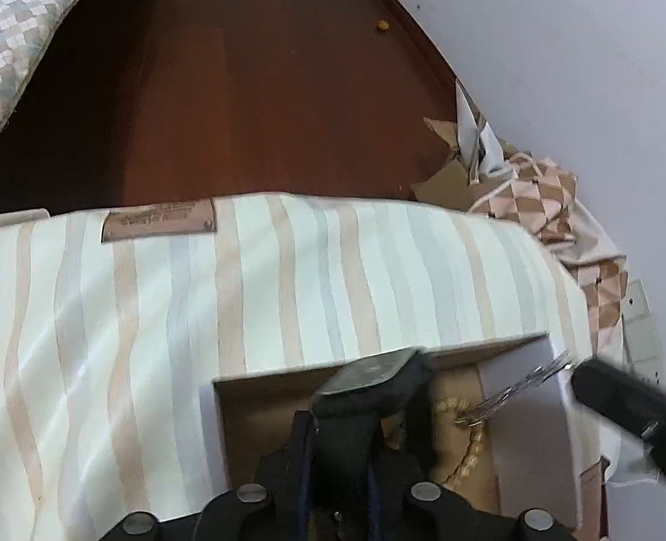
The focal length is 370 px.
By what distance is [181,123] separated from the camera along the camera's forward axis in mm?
807

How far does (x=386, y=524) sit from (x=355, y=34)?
1.480 meters

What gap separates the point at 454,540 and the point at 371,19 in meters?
1.672

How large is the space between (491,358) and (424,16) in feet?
4.842

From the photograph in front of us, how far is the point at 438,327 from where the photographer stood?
23.6cm

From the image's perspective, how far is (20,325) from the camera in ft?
0.519

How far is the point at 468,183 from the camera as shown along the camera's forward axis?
669 millimetres

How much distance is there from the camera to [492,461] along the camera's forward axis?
0.207 m

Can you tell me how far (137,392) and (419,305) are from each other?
0.583 feet

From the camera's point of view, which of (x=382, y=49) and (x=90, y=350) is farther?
(x=382, y=49)

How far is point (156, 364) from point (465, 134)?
0.726 meters

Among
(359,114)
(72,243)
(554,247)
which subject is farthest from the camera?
(359,114)

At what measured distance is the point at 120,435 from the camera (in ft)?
0.476

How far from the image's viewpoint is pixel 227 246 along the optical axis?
8.52 inches

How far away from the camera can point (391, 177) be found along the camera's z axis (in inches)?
36.07

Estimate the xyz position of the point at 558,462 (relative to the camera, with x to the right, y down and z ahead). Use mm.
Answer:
(126, 101, 156)

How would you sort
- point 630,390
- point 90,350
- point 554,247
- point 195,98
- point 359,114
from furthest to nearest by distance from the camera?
point 359,114 → point 195,98 → point 554,247 → point 90,350 → point 630,390

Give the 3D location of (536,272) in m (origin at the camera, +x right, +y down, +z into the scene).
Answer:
(0.168, -0.003, 0.274)

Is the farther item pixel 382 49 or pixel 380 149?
pixel 382 49

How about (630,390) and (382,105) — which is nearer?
(630,390)

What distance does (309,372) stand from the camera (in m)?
0.138

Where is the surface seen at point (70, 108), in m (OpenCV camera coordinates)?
(-0.692, -0.466, 0.742)
